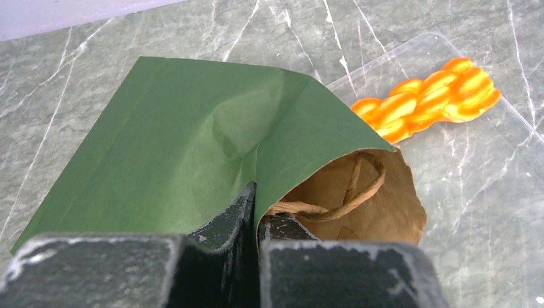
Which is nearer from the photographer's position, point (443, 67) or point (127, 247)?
point (127, 247)

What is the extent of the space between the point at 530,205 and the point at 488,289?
10.6 cm

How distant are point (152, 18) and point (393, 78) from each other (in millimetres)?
363

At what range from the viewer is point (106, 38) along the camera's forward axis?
16.39 inches

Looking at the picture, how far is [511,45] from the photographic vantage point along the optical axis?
35.8cm

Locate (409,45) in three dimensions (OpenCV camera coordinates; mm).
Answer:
(185, -148, 367)

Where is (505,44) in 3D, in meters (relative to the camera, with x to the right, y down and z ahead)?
(0.308, -0.146, 0.360)

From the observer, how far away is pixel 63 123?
38.1 centimetres

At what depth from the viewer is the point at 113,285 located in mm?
31

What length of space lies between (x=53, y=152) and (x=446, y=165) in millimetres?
503

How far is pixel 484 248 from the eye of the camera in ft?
0.969

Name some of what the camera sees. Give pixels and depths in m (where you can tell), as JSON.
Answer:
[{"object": "braided loaf", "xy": [426, 99], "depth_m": 0.311}, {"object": "clear tray", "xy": [494, 173]}]

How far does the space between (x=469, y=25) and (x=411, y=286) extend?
46.7 centimetres

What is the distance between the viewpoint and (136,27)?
1.368ft

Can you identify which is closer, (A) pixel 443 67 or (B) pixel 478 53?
(A) pixel 443 67

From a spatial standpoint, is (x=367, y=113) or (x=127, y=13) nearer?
(x=367, y=113)

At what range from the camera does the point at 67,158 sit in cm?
36.6

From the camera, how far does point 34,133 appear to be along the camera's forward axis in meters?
0.380
